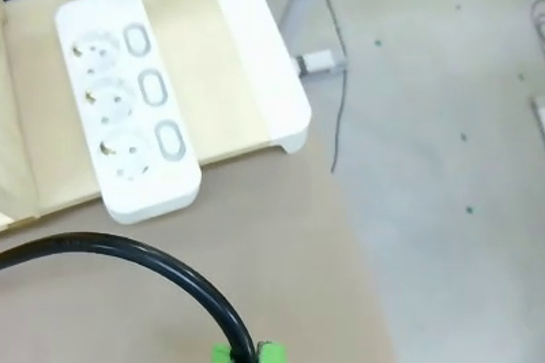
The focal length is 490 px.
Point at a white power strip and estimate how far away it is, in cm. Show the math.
Location: (146, 165)
Endpoints: (80, 118), (171, 90)
Apparent span = √((171 − 80)² + (118 − 90)²) = 95 px
True span ≈ 6.8 cm
Depth = focal length × true span / apparent span = 490 × 6.8 / 95 = 35.1 cm
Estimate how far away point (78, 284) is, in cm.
40.3
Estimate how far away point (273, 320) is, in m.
0.419
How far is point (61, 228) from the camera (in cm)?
40.7
